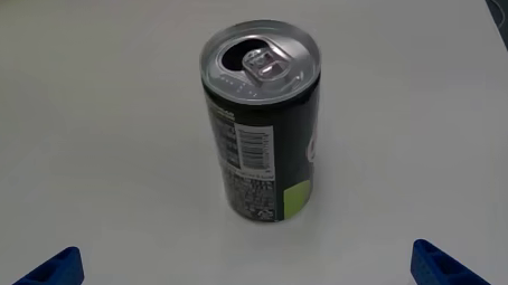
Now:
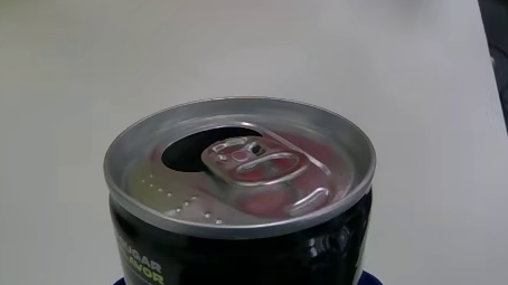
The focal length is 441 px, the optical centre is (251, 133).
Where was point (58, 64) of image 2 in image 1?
[81, 4]
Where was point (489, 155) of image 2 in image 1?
out of view
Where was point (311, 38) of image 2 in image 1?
out of view
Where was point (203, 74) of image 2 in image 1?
out of view
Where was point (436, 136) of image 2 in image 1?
out of view
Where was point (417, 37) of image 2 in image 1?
out of view
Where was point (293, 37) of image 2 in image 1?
out of view
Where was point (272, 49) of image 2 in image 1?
out of view
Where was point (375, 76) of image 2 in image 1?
out of view
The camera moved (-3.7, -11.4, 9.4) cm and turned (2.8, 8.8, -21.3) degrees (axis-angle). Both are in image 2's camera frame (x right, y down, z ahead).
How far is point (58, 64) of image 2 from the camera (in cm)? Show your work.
Match in image 1: (81, 4)
Lens distortion: small
Corrected for the turn = (81, 4) rotated by (-2.8, -8.8, 21.3) degrees = (62, -49)
Parallax in y = -49 - 64 = -113 px
Pixels from centre = -49 - 133 = -182 px
Depth = (focal length * move down - pixels from centre * move ahead) / parallax = (441 * (-11.4) - (-182) * 9.4) / (-113) = (-5027.4 - (-1710.8)) / (-113) = -3316.6 / (-113) = 29.4 cm
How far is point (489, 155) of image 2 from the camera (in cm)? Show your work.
Match in image 1: out of view, so can't triangulate
Depth ≈ 36.5 cm
